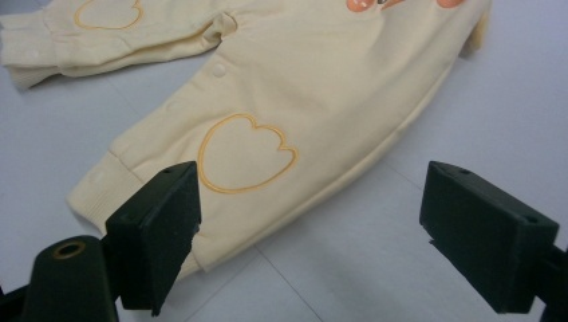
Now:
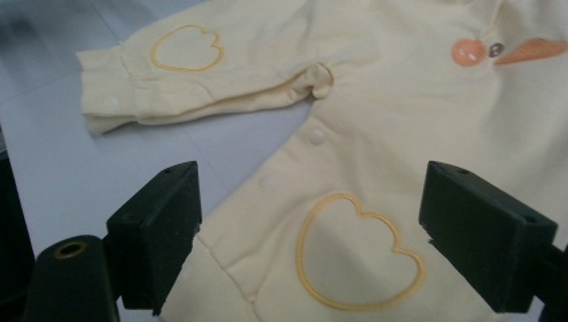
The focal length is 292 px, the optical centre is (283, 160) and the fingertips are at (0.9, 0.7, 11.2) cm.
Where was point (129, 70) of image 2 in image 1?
[51, 29]
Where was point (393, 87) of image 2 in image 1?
[291, 30]
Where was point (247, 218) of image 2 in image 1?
[154, 133]
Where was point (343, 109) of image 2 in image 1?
[244, 47]
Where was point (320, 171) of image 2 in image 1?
[221, 96]
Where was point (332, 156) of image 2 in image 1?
[233, 84]
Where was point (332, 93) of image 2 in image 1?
[235, 35]
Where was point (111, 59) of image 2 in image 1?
[34, 21]
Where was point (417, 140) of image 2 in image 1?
[307, 67]
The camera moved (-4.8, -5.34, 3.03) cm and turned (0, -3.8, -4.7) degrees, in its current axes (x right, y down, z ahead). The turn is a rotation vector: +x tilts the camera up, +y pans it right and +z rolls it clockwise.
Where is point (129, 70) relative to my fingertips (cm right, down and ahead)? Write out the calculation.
In image 1: (51, 29)
Lens distortion: small
Without the rotation = (51, 29) rotated by (0, 3.8, 4.7) degrees = (92, 18)
Parallax in y = 18 - 70 = -52 px
Pixels from centre = 18 - 160 = -142 px
Depth = (focal length · move down - pixels from centre · move ahead) / parallax = (292 · (-5.34) - (-142) · 3.03) / (-52) = (-1559.28 - (-430.26)) / (-52) = -1129.02 / (-52) = 21.7 cm
Right of the camera = (x - centre x) · depth / focal length = (129 - 283) · 21.7 / 292 = -11.4 cm
Down from the camera = (y - centre y) · depth / focal length = (70 - 160) · 21.7 / 292 = -6.7 cm
Offset = (right, down, depth) - fingertips = (-11.4, -6.7, 21.7) - (0.9, 0.7, 11.2) = (-12.3, -7.4, 10.5) cm
If I closed now, would that point be between the fingertips? no
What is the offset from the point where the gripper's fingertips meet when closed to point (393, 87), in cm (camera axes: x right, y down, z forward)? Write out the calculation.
In image 1: (291, 30)
Lens distortion: small
Without the rotation = (291, 30) rotated by (0, 3.8, 4.7) degrees = (321, 31)
Parallax in x = 321 - 393 = -72 px
Pixels from centre = 321 - 283 = 38 px
Depth = (focal length · move right - pixels from centre · move ahead) / parallax = (292 · (-4.8) - 38 · 3.03) / (-72) = (-1401.6 - 115.14) / (-72) = -1516.74 / (-72) = 21.1 cm
Right of the camera = (x - centre x) · depth / focal length = (393 - 283) · 21.1 / 292 = 7.9 cm
Down from the camera = (y - centre y) · depth / focal length = (87 - 160) · 21.1 / 292 = -5.3 cm
Offset = (right, down, depth) - fingertips = (7.9, -5.3, 21.1) - (0.9, 0.7, 11.2) = (7.0, -6.0, 9.9) cm
If I closed now, would that point be between the fingertips? no
